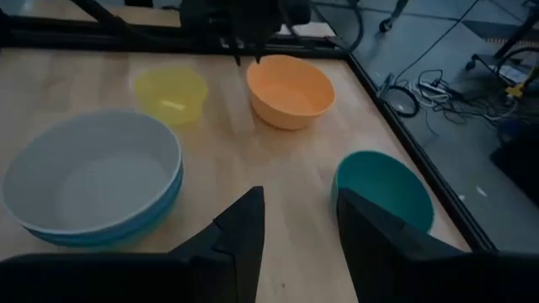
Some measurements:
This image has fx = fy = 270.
Q: Which side of the fingers is the green bowl seen at (371, 173) on, and how far over?
A. 15 cm to the left
B. 15 cm to the right
A: B
Q: what's the forward distance to the blue bowl seen at (93, 183) from the fingertips along the tool axis
A. 85 cm
B. 35 cm
C. 22 cm
D. 54 cm
A: C
Q: From where this photo was taken, how far away is the green bowl seen at (371, 173)?
A. 98 cm
B. 45 cm
A: B
